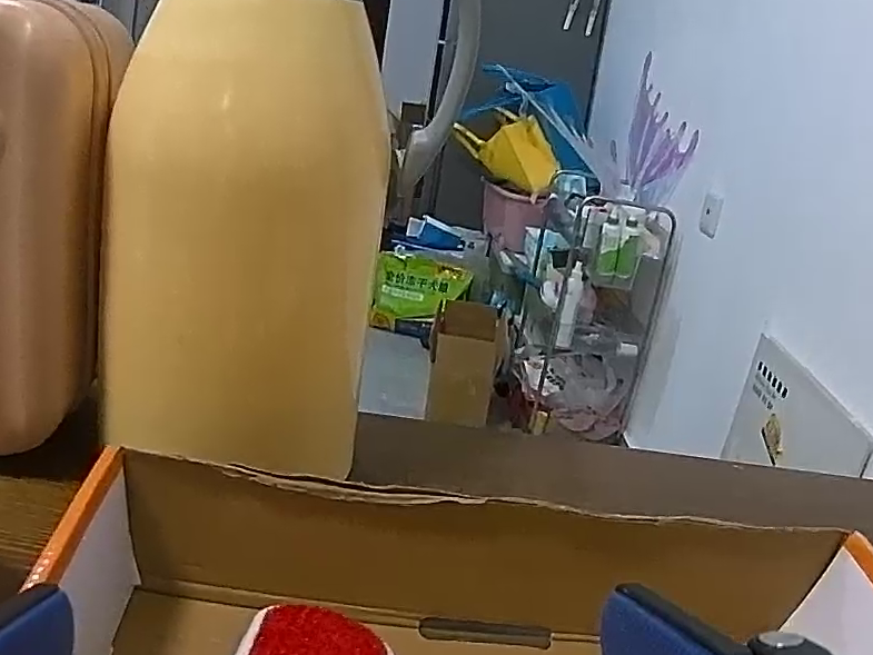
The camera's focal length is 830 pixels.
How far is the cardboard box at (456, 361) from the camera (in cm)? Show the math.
Physical span ≈ 17.1 cm
Endpoints: (430, 358), (497, 368)
Apparent span = √((497 - 430)² + (368 - 358)²) = 68 px
Distance from the camera = focal length · physical span / apparent span = 830 · 17.1 / 68 = 208.7 cm
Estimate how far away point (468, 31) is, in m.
0.364
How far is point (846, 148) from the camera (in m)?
1.150
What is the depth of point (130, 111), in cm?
35.1
